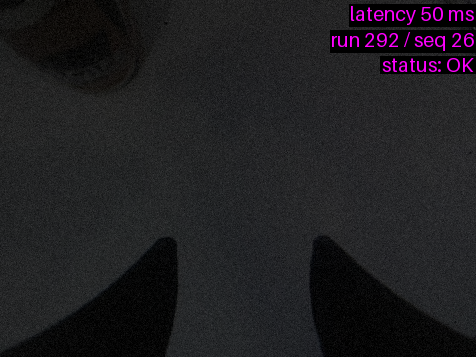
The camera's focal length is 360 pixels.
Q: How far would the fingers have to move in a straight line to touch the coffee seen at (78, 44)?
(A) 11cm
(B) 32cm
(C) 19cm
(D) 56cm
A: A
